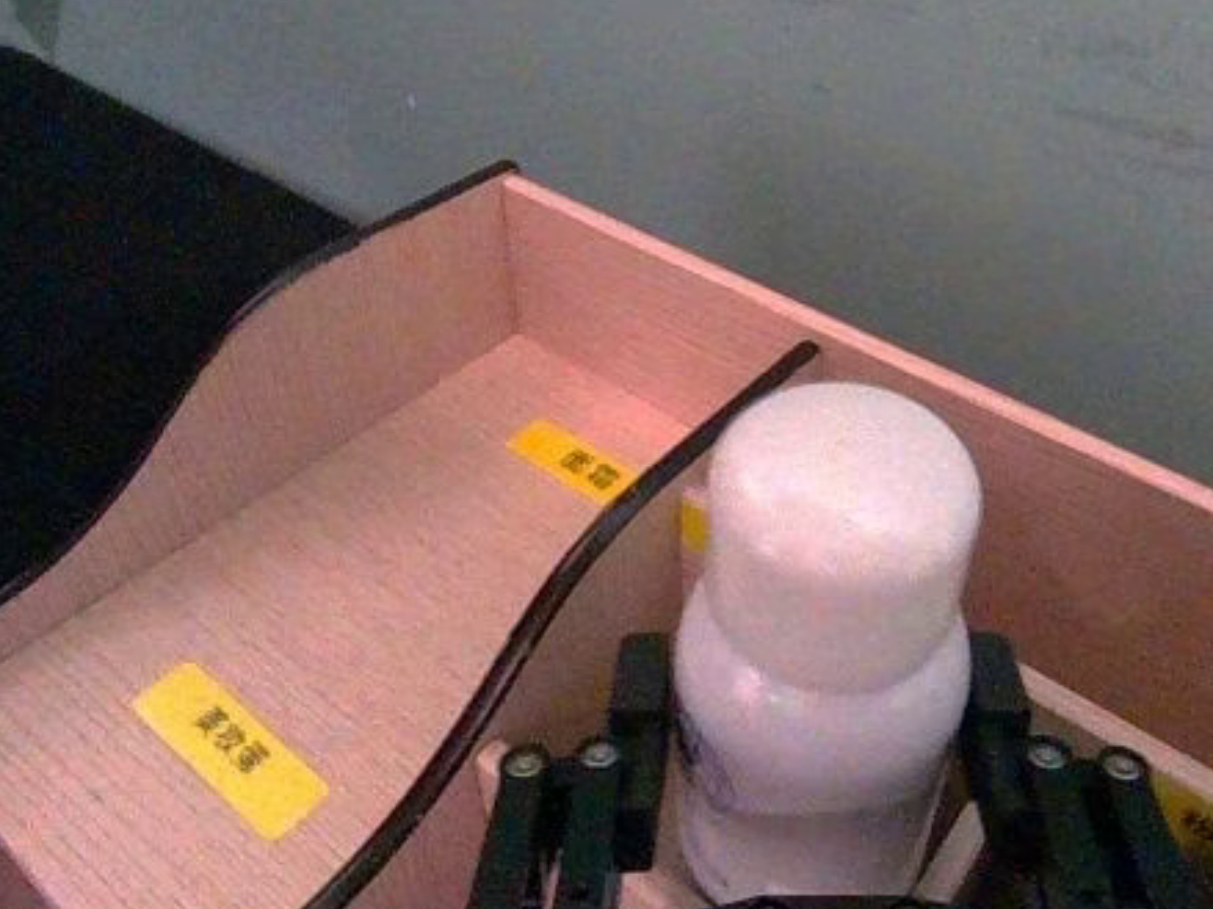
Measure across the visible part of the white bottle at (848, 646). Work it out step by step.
Actual span ≈ 3.8 cm
Opposite edges: (679, 634), (966, 655)
Apparent span = √((966 − 679)² + (655 − 634)²) = 288 px
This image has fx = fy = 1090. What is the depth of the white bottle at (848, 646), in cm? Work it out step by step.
Depth = focal length × actual span ÷ apparent span = 1090 × 3.8 ÷ 288 = 14.4 cm
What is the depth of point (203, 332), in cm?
46.7
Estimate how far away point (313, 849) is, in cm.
20.5
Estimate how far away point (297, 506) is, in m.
0.273
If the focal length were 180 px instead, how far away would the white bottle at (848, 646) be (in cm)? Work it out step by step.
Depth = focal length × actual span ÷ apparent span = 180 × 3.8 ÷ 288 = 2.4 cm
